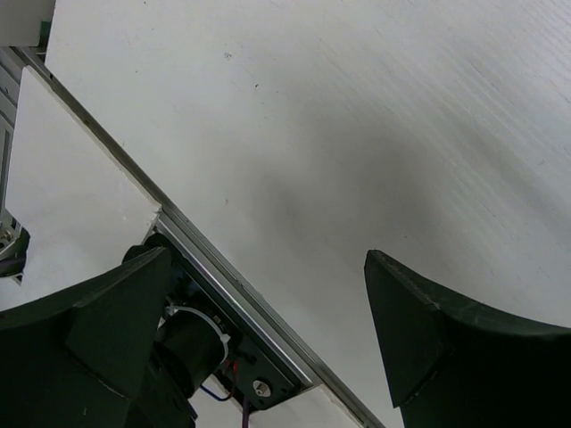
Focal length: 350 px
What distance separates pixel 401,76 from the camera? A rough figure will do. About 18 centimeters from the camera.
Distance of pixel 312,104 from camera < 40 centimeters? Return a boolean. True
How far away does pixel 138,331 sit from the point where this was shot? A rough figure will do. Around 12 centimeters.
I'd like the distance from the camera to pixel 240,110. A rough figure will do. Depth: 24 centimeters.
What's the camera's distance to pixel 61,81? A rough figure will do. 31 centimeters, roughly.
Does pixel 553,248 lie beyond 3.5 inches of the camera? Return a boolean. True
